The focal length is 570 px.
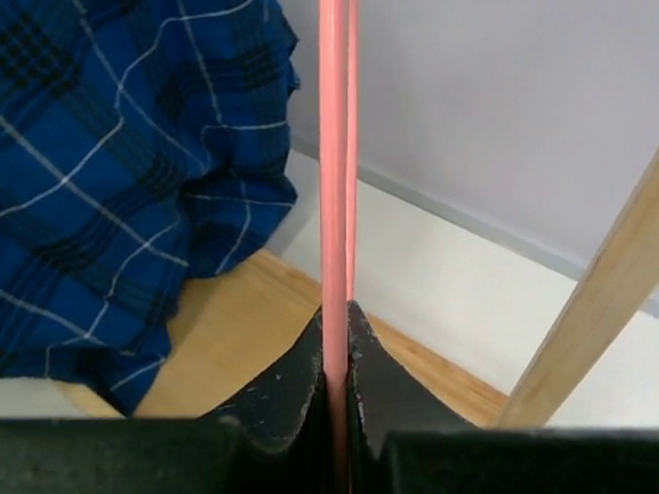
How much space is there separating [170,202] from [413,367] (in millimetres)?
279

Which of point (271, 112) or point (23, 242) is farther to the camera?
point (271, 112)

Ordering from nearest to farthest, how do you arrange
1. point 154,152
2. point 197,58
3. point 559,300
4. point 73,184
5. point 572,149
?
point 73,184 → point 154,152 → point 197,58 → point 572,149 → point 559,300

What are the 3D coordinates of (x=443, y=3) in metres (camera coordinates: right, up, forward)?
(0.113, 0.240, 0.550)

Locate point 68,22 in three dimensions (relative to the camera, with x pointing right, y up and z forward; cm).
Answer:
(-17.7, 15.3, 38.7)

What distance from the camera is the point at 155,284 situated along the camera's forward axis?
551 mm

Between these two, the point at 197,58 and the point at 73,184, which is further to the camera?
the point at 197,58

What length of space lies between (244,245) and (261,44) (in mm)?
213

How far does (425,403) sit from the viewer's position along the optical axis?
3.32 inches

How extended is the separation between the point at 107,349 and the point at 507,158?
465mm

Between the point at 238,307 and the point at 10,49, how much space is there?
13.95 inches

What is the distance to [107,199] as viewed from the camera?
44.9cm

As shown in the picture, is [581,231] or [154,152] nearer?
[154,152]

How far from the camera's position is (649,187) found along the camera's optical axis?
0.137 m

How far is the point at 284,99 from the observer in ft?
1.893

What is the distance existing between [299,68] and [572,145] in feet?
1.146

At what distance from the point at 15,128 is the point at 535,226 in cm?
55.7

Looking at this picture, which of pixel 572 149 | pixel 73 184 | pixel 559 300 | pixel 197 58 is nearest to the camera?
pixel 73 184

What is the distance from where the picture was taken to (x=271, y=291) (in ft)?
2.125

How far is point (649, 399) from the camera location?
22.62 inches

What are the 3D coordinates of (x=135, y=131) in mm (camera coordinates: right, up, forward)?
(-152, 91, 449)

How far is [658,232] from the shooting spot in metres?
0.140

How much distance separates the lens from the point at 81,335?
1.606 ft
